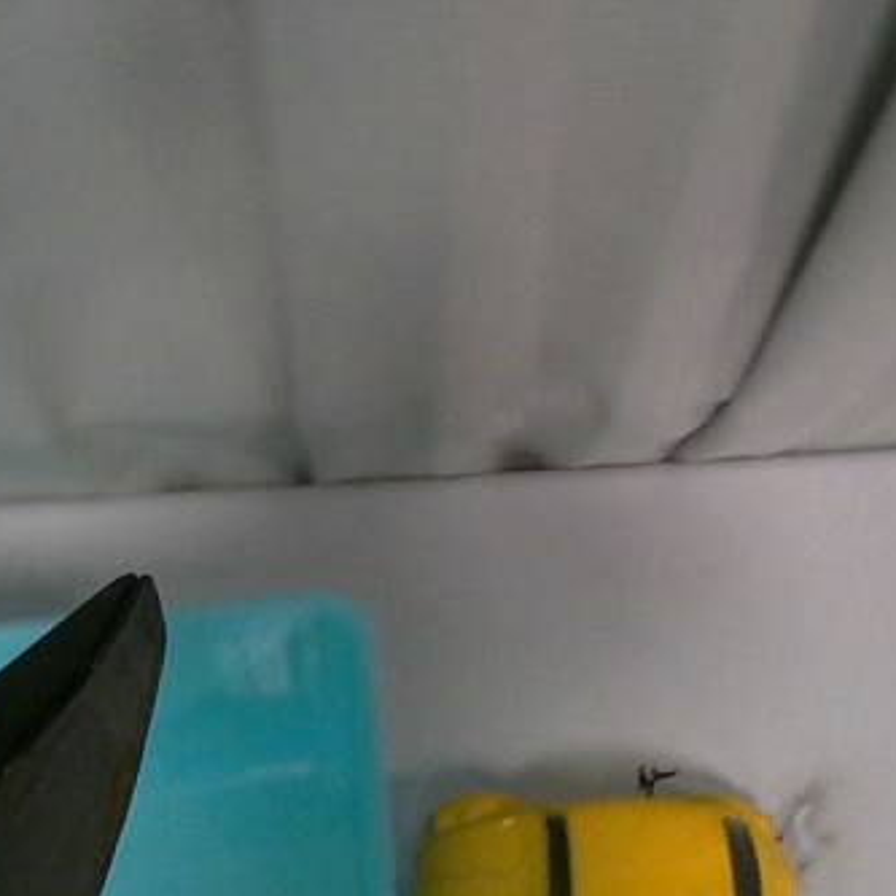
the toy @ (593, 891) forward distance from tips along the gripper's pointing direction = 3.4 in
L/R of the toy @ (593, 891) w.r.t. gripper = right
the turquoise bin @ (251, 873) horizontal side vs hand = left
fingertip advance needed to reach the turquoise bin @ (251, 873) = 4.3 in
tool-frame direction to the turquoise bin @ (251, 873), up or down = down
